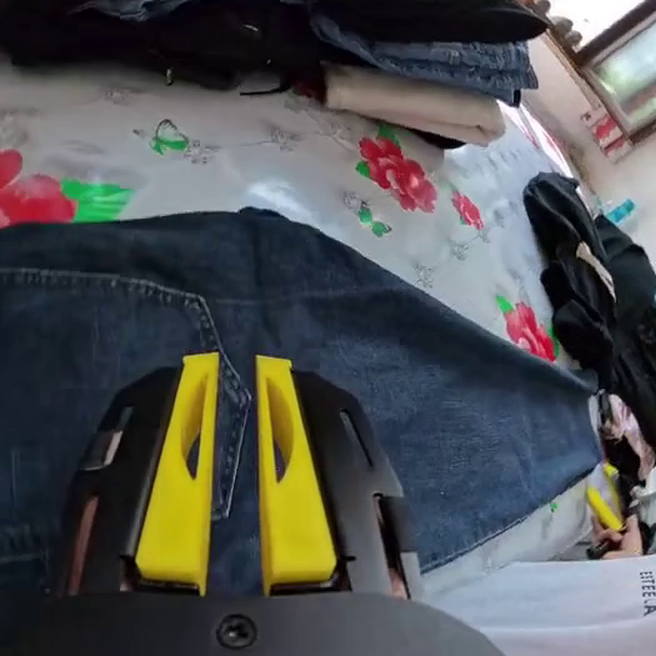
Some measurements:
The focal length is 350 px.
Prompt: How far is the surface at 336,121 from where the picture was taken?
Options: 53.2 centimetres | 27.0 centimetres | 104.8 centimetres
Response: 53.2 centimetres

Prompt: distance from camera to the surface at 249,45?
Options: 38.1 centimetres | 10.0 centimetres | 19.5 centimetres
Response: 38.1 centimetres

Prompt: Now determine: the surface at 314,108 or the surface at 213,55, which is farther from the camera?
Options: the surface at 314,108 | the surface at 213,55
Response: the surface at 314,108

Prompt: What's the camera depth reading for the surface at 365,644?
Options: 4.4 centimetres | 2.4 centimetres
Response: 4.4 centimetres

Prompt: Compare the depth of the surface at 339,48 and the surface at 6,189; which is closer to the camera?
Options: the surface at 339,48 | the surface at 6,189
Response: the surface at 6,189

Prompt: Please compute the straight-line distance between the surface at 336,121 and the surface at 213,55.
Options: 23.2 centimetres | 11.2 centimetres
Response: 23.2 centimetres

